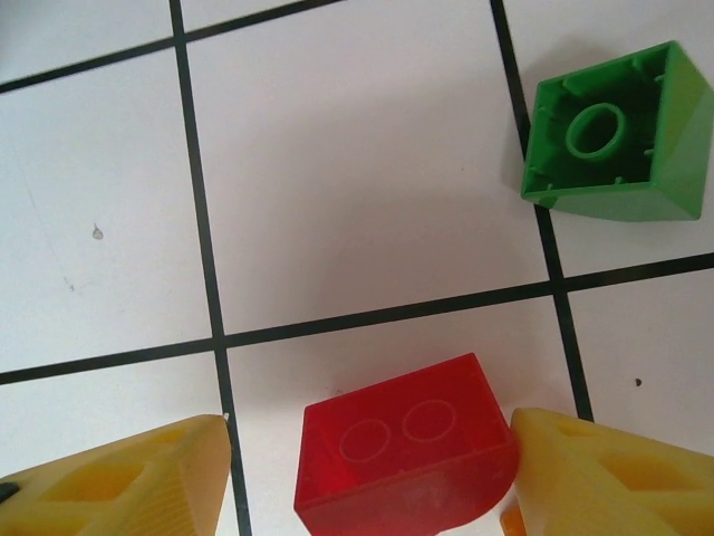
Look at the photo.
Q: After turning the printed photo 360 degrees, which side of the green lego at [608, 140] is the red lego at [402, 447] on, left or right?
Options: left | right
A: left
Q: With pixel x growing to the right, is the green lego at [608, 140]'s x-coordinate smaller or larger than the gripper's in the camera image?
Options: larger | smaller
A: larger
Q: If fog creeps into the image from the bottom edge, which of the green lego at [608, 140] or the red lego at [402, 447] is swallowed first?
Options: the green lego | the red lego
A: the red lego
